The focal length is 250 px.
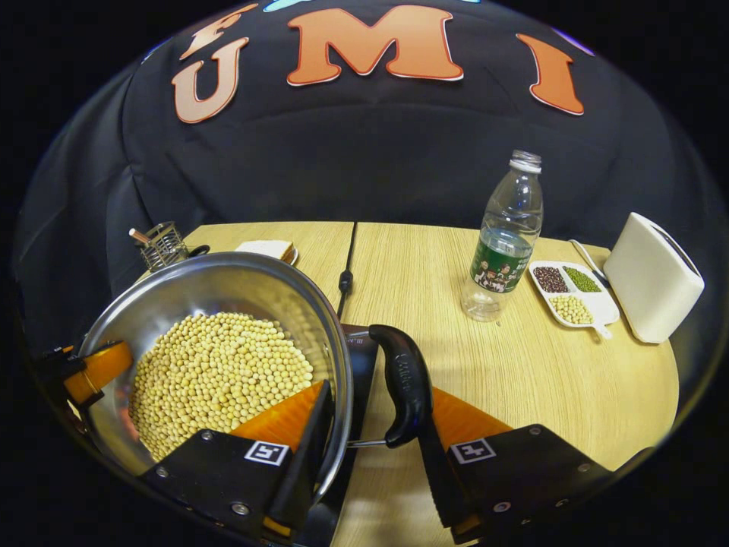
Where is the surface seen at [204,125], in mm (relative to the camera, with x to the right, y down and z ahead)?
(-445, -471, 439)

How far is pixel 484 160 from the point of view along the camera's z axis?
401 millimetres

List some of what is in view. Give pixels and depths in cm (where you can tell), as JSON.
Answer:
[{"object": "dark induction cooktop", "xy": [359, 357]}, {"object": "plastic bottle", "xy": [505, 235]}, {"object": "white toaster", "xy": [654, 277]}, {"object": "pot", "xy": [213, 289], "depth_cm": 21.1}, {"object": "cable", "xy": [345, 274]}, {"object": "black handle", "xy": [404, 384]}]

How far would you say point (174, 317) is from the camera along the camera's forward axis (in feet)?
0.666

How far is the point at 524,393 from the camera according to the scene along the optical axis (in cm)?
17.9

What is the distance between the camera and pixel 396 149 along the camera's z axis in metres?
0.428

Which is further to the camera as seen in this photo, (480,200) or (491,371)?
(480,200)

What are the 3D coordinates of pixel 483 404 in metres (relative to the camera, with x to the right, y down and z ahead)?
(0.114, 0.142, 0.180)

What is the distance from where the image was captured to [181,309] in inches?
8.16

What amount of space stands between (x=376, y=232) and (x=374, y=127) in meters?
0.247

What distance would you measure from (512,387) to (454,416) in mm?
162

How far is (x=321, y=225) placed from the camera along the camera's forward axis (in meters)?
0.509

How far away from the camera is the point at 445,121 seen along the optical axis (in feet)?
1.181

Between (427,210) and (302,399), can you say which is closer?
(302,399)

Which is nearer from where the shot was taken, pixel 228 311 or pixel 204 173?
pixel 228 311

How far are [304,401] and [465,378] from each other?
0.172 metres

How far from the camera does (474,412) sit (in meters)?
0.087

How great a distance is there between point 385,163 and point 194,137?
579mm
